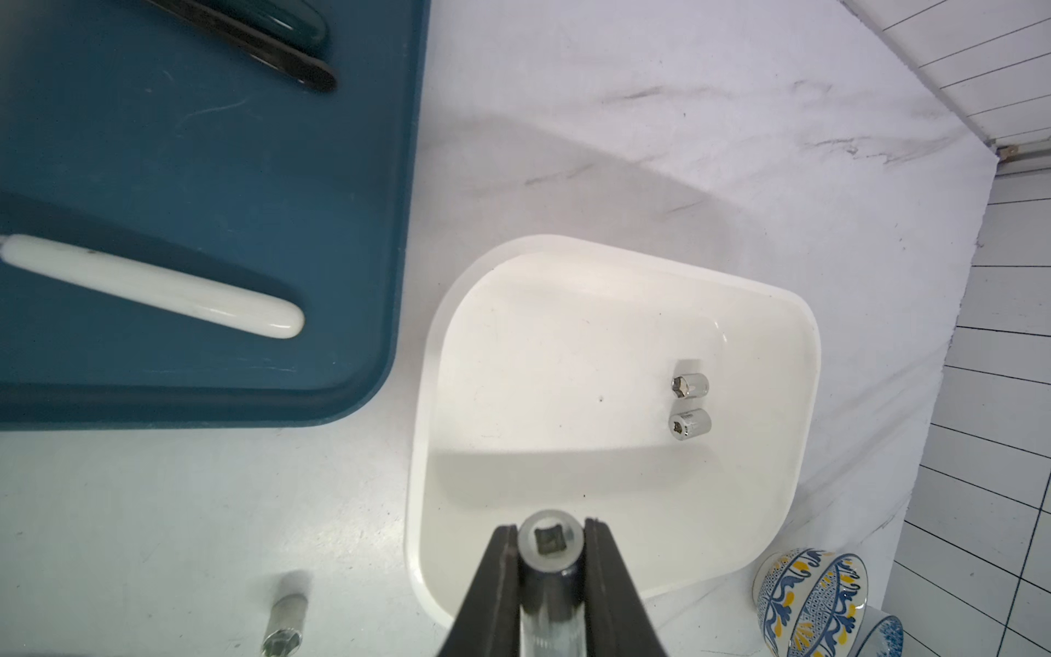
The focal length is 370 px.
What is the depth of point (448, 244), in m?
0.189
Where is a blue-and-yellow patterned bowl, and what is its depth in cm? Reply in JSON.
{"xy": [812, 585], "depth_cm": 30.2}
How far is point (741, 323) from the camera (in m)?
0.255
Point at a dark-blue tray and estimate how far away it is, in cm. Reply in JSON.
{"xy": [177, 158], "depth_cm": 14.1}
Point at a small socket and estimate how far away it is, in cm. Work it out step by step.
Location: (691, 422)
Endpoints: (669, 429), (710, 419)
Size in pixels = √((710 − 669)² + (429 − 419)²) = 42 px
Actual size ≈ 3.0 cm
Depth = focal length × actual size / size in pixels = 370 × 3.0 / 42 = 26.4 cm
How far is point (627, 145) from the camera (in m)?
0.226
